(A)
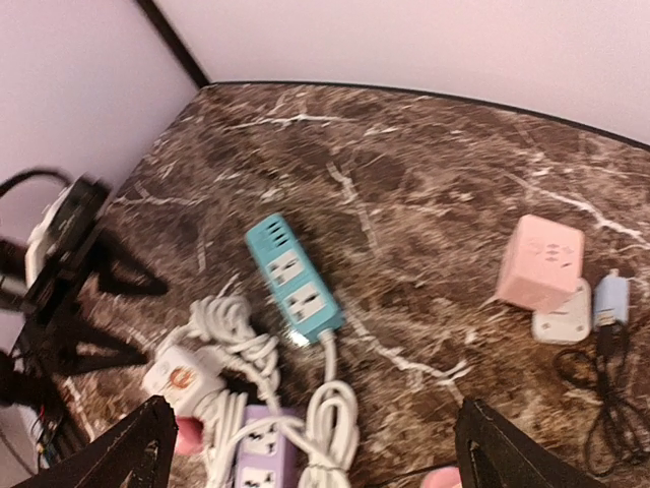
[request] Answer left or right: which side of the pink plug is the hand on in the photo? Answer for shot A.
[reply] Right.
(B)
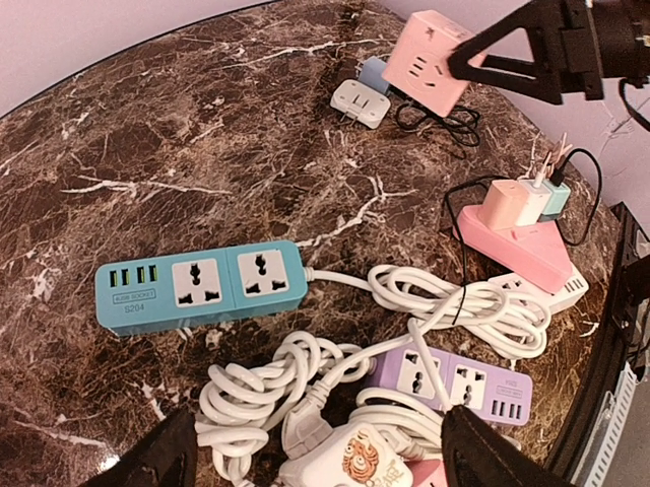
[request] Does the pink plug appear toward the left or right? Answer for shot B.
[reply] Right.
